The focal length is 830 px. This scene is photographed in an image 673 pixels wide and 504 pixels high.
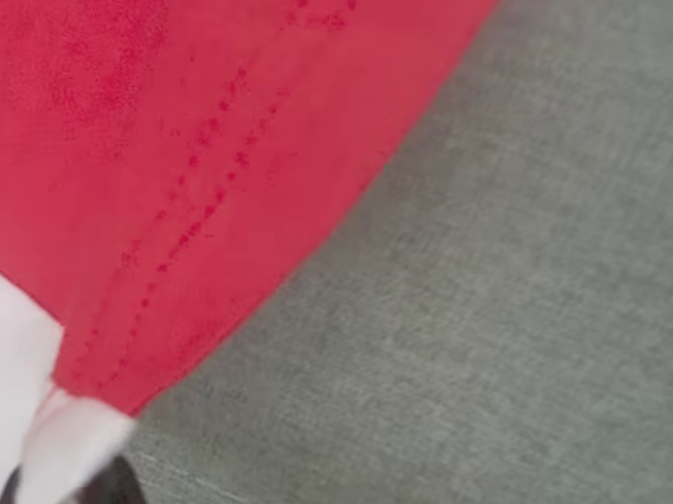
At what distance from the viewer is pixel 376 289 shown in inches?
4.94

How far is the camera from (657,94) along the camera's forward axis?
0.13 meters

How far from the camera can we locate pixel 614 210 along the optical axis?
0.418 ft

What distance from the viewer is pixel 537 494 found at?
0.12 m

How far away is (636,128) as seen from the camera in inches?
5.01

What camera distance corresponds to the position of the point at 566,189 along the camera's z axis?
127 millimetres

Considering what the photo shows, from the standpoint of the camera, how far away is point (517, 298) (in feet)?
0.41

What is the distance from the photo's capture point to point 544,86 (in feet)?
0.42
